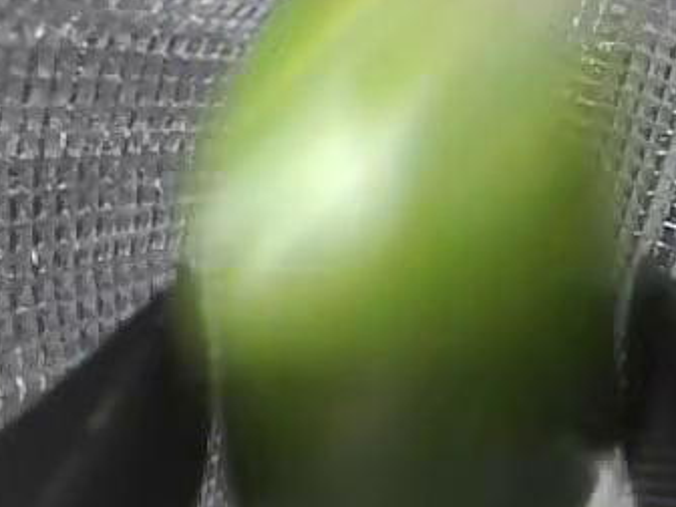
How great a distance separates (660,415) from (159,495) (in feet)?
0.175

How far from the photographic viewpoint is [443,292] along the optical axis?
9.6 cm

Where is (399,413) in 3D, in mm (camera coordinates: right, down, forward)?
(6, 16, 100)

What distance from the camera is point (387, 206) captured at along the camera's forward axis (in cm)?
9.4

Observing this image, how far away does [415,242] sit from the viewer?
95 millimetres

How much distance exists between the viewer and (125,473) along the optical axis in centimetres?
9.7

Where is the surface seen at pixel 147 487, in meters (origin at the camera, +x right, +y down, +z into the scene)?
(-0.018, 0.023, 0.103)

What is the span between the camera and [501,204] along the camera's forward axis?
9.6cm

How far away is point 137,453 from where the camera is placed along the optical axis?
100 millimetres

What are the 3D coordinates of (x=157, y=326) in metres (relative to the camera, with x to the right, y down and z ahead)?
(-0.019, 0.007, 0.108)

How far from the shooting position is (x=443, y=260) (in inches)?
3.76

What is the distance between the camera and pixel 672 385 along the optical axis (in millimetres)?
103

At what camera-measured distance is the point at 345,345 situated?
9.9 centimetres

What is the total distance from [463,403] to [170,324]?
3.3 centimetres
